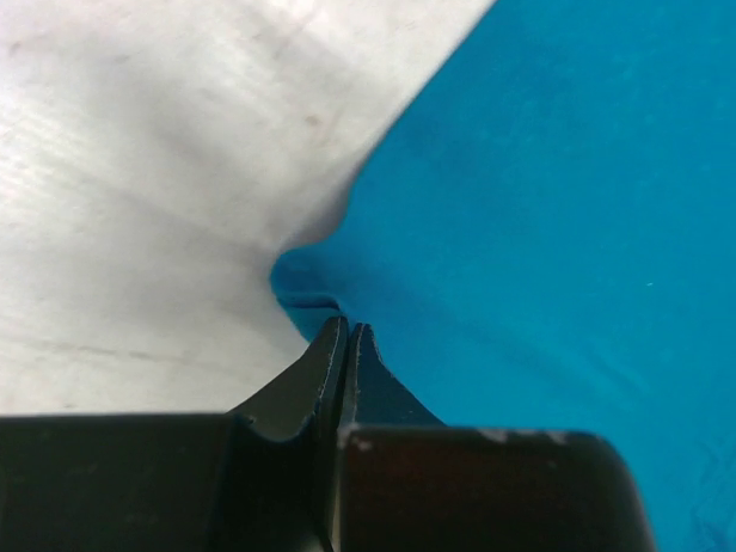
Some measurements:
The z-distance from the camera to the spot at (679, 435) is 331 mm.
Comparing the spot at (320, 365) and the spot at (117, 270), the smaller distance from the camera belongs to the spot at (320, 365).
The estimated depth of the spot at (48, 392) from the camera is 150 mm.
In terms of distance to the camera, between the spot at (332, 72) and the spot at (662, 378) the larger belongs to the spot at (662, 378).
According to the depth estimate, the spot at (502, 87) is 162 mm from the camera.
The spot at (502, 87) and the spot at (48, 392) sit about 183 mm from each other.
